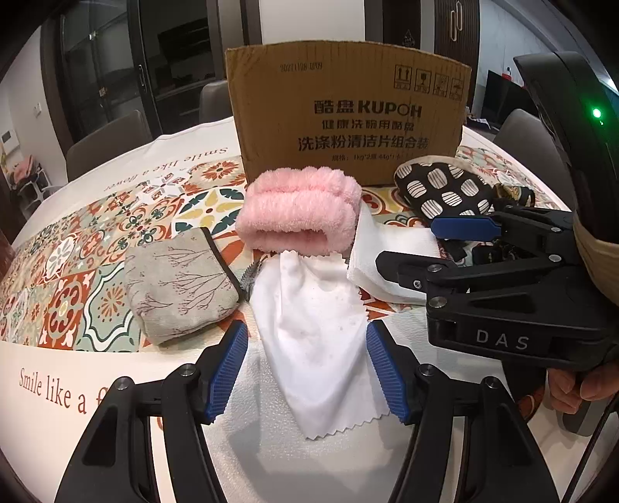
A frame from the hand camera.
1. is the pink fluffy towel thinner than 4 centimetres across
nope
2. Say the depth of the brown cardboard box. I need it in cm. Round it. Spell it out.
seventeen centimetres
